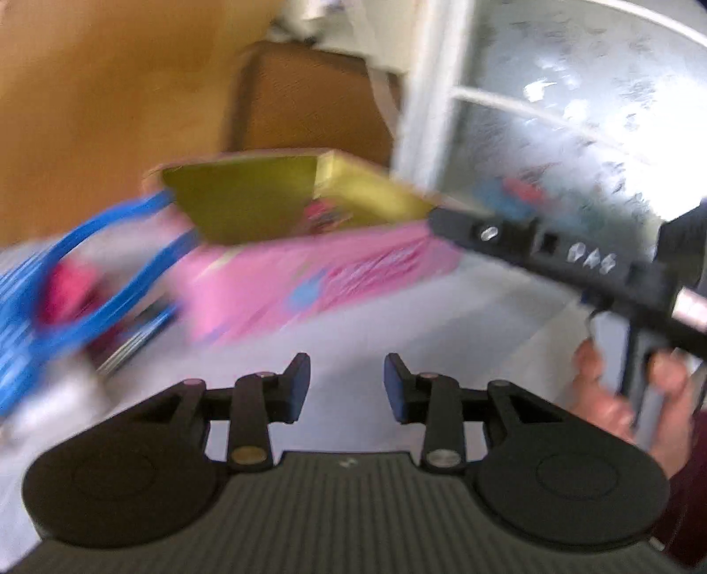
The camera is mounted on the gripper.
How far away does the point at column 562, row 132 sit from the point where this was shot? A rough figure will do.
Answer:
45 cm.
Give the depth of the point at column 594, row 177 relative to the camera. A rough figure will do.
Answer:
43 cm.
How far does the camera sit from the point at column 413, row 307? A rough figure will do.
Answer:
32 cm.
closer one? the point at column 444, row 339 / the point at column 339, row 163
Answer:
The point at column 444, row 339.
